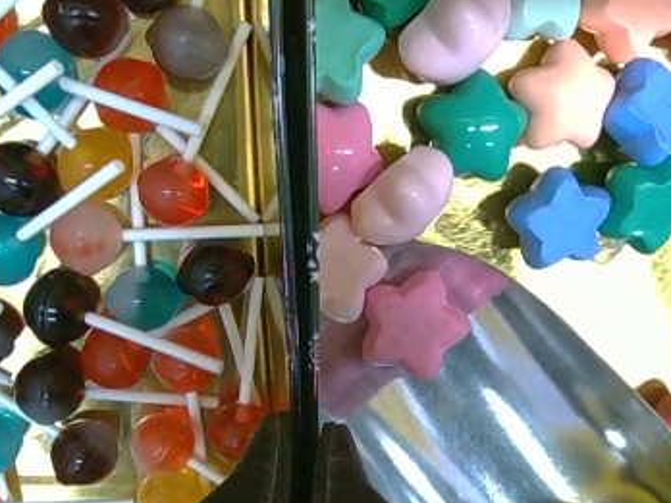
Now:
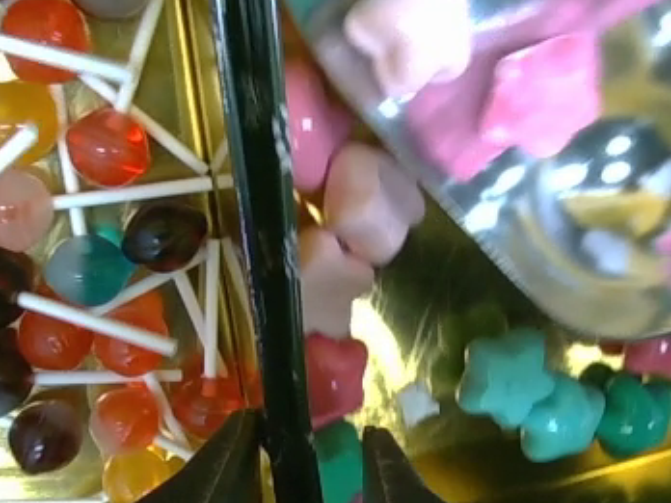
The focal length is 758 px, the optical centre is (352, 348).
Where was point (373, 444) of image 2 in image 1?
on the gripper
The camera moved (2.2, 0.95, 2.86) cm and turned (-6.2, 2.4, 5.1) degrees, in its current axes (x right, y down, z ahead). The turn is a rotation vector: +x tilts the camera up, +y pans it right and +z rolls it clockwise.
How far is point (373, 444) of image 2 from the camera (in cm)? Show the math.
Match in image 1: it moves with the camera, so can't triangulate
Depth ≈ 12.9 cm
